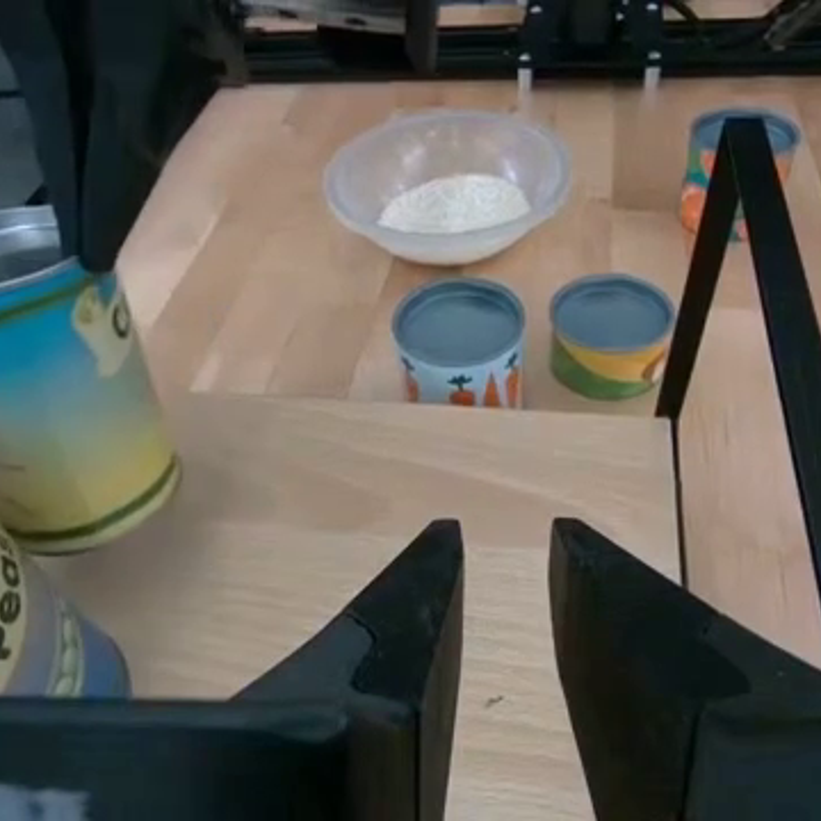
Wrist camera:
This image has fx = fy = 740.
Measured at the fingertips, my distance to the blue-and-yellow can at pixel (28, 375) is eighteen centimetres.
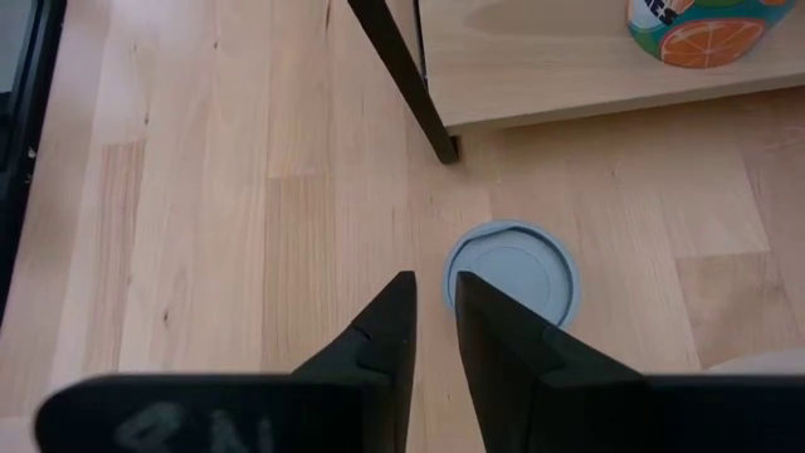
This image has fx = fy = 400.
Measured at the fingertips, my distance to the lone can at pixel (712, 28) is eighteen centimetres.
